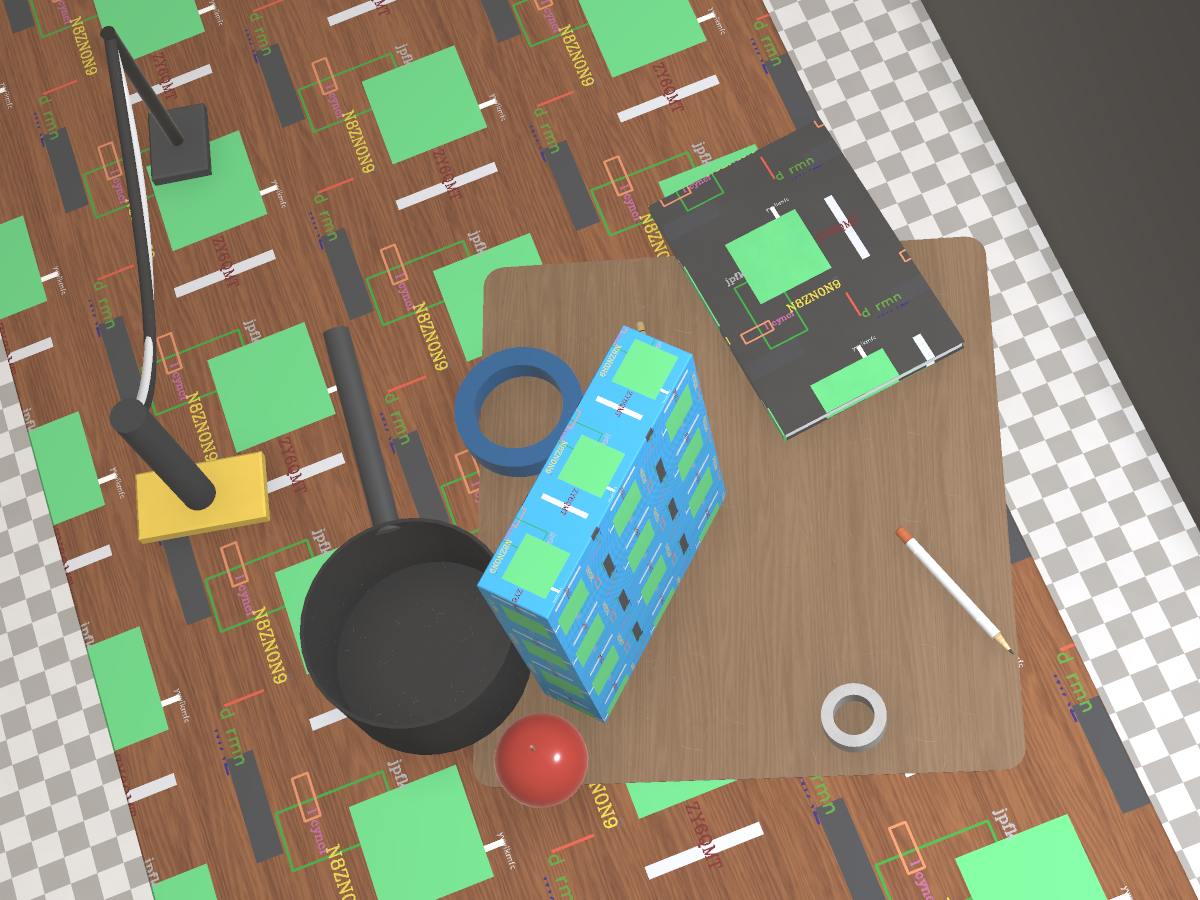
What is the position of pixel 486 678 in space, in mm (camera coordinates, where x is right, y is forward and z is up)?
(-91, 1665, -184)

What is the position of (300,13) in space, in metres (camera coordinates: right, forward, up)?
(-0.281, 1.940, 0.410)

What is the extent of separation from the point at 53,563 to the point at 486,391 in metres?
0.911

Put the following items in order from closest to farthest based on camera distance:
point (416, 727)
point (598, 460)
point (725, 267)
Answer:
point (598, 460) < point (416, 727) < point (725, 267)

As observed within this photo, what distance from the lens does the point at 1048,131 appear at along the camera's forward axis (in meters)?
2.245

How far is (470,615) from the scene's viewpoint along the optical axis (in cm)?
168.7

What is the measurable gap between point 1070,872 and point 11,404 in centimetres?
151.5

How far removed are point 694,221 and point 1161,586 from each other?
0.792m

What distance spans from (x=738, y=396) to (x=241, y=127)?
0.540 meters

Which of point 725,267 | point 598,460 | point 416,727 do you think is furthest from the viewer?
point 725,267

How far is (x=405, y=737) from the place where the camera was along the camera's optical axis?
1.593 m

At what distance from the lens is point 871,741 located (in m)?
1.586

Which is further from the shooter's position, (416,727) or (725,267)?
(725,267)

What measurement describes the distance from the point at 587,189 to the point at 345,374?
0.307 metres

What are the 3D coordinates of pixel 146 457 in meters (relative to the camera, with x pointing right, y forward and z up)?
(-0.359, 1.635, -0.006)

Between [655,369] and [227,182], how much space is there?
0.610 m

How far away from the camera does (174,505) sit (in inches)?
68.92

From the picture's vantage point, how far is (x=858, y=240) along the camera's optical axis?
175.3cm

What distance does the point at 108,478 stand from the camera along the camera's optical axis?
1.786 metres

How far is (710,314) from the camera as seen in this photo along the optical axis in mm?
1756

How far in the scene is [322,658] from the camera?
1.645m

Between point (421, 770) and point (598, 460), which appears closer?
point (598, 460)

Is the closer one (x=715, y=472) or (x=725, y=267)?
(x=715, y=472)
